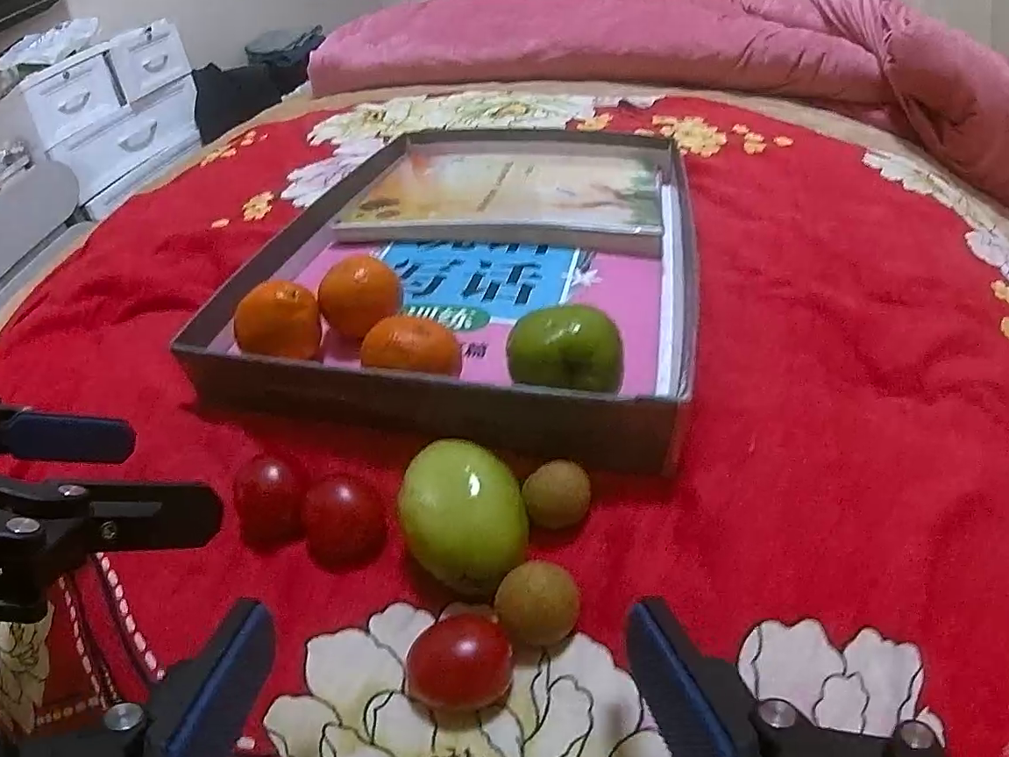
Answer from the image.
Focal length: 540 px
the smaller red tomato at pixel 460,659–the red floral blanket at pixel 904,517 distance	16.3 centimetres.
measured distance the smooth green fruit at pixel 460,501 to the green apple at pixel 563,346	5.9 centimetres.
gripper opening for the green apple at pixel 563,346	3.9 centimetres.
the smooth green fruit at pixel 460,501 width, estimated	4.6 centimetres.
